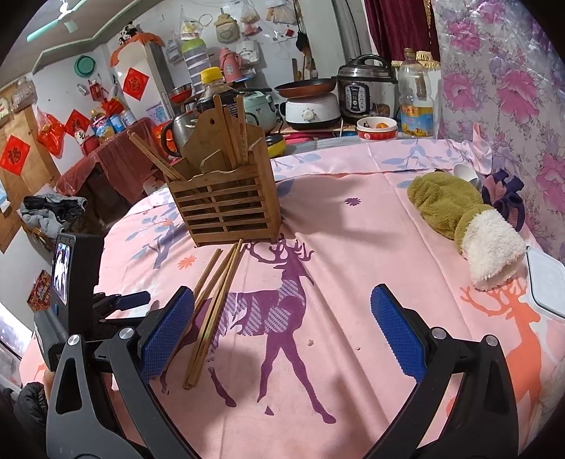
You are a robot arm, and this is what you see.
farther from camera: the spot at (410, 331) or the spot at (103, 215)?
=> The spot at (103, 215).
Need the closer of the spot at (201, 227) and the spot at (205, 374) to the camera.
=> The spot at (205, 374).
The spot at (141, 253) vs the spot at (164, 381), which is nearer the lens?
=> The spot at (164, 381).
Judging from the image, how far is the spot at (205, 374) from the spot at (410, 331), in centimetres?
=> About 19.0 cm.
The spot at (259, 150) is how far from the camera, in centimetres?
=> About 26.6 cm.
how far away is the spot at (201, 227) from the spot at (259, 150)
Report lengths in centimetres.
=> About 14.9 cm.
How much is the distance from the spot at (103, 215) to the spot at (141, 253), in centimetres?
=> About 226.6 cm.
